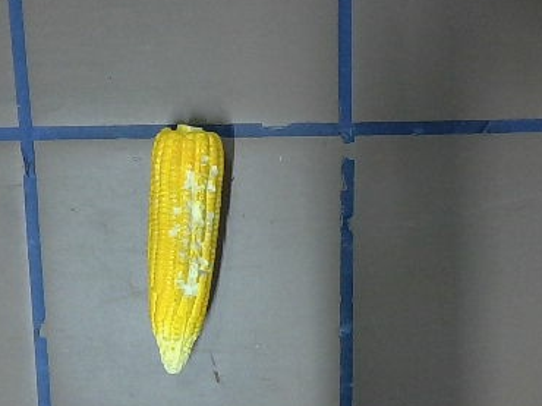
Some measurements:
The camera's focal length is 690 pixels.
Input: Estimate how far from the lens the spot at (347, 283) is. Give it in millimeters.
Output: 521 millimeters from the camera.
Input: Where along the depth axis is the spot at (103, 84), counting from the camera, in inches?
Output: About 19.6 inches from the camera.
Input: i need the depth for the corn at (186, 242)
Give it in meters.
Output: I'd estimate 0.473 meters.
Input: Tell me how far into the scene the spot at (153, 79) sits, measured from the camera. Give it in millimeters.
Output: 497 millimeters.
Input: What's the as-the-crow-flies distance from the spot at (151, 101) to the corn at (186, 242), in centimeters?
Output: 10.8 centimeters
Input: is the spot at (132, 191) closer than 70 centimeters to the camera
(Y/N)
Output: Y.
